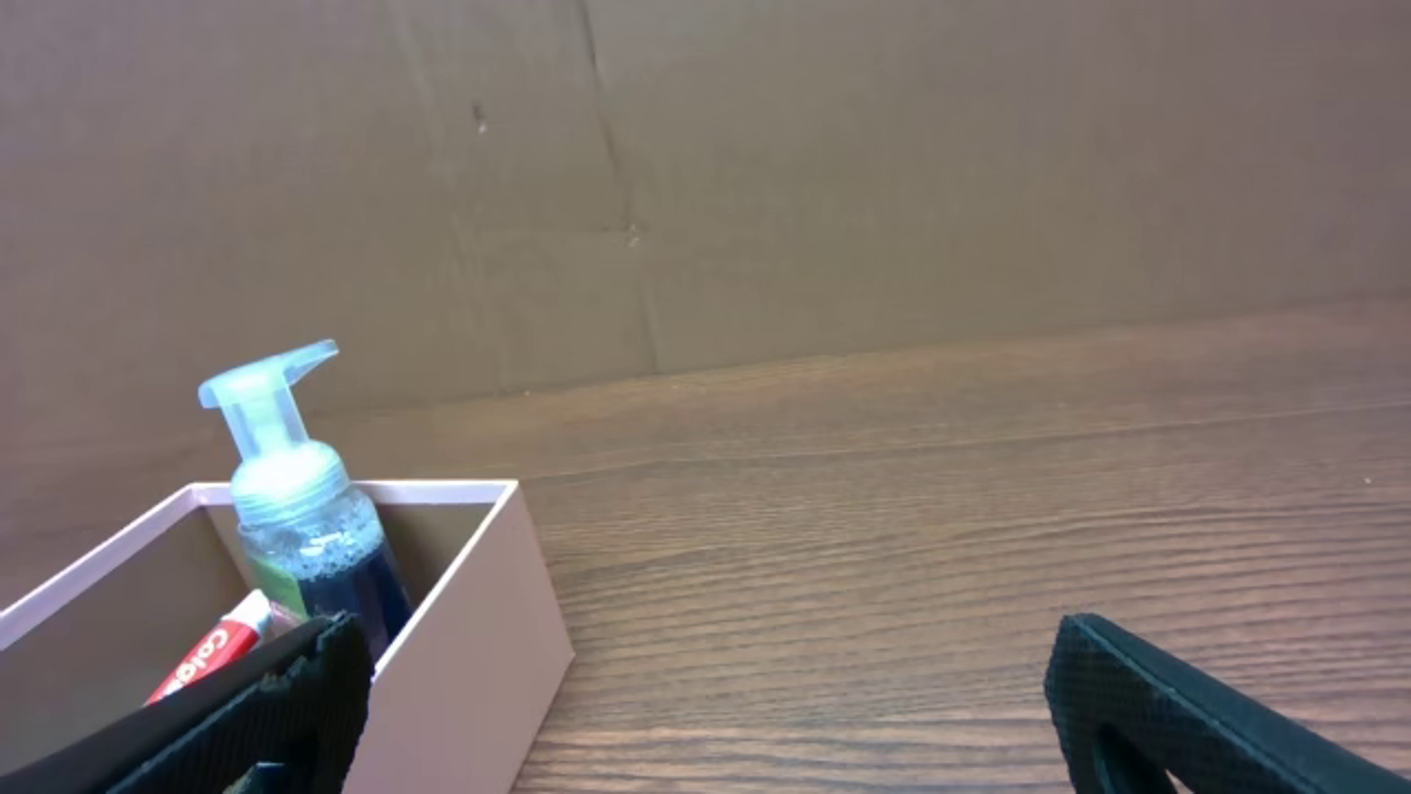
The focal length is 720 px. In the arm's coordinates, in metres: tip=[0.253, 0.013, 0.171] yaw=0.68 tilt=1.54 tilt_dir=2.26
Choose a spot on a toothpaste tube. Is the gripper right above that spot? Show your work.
Toothpaste tube: pixel (243, 627)
Going straight down, the gripper lands: below the image
Offset right in the image ≈ -0.241 m
Offset up in the image ≈ 0.179 m
Image right, in the arm's axes = (cos(yaw), sin(yaw)) = (cos(0.68), sin(0.68)) = (0.778, 0.629)
Image up, in the arm's axes = (-sin(yaw), cos(yaw)) = (-0.629, 0.778)
Move = offset right × image right + offset up × image up = -0.241 × (0.778, 0.629) + 0.179 × (-0.629, 0.778) = (-0.300, -0.012) m
Goal = tip + move = (0.253, 0.013) + (-0.300, -0.012) = (-0.047, 0.001) m
Length of the move = √((-0.300)² + (-0.012)²) = 0.300 m
Lined up (within 0.02 m)? 0.300 ≥ 0.02, so no
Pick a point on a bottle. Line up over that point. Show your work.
Bottle: pixel (311, 528)
Going straight down, the gripper lands: below the image
Offset right in the image ≈ -0.168 m
Offset up in the image ≈ 0.158 m
Image right, in the arm's axes = (cos(yaw), sin(yaw)) = (cos(0.68), sin(0.68)) = (0.778, 0.629)
Image up, in the arm's axes = (-sin(yaw), cos(yaw)) = (-0.629, 0.778)
Move = offset right × image right + offset up × image up = -0.168 × (0.778, 0.629) + 0.158 × (-0.629, 0.778) = (-0.230, 0.017) m
Goal = tip + move = (0.253, 0.013) + (-0.230, 0.017) = (0.023, 0.030) m
Length of the move = √((-0.230)² + 0.017²) = 0.231 m
Lined up to begin with (within 0.02 m)? 0.231 ≥ 0.02, so no
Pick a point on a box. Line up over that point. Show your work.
Box: pixel (100, 631)
Going straight down, the gripper lands: below the image
Offset right in the image ≈ -0.285 m
Offset up in the image ≈ 0.158 m
Image right, in the arm's axes = (cos(yaw), sin(yaw)) = (cos(0.68), sin(0.68)) = (0.778, 0.629)
Image up, in the arm's axes = (-sin(yaw), cos(yaw)) = (-0.629, 0.778)
Move = offset right × image right + offset up × image up = -0.285 × (0.778, 0.629) + 0.158 × (-0.629, 0.778) = (-0.321, -0.056) m
Goal = tip + move = (0.253, 0.013) + (-0.321, -0.056) = (-0.068, -0.043) m
Length of the move = √((-0.321)² + (-0.056)²) = 0.326 m
Lined up to begin with (within 0.02 m)? 0.326 ≥ 0.02, so no
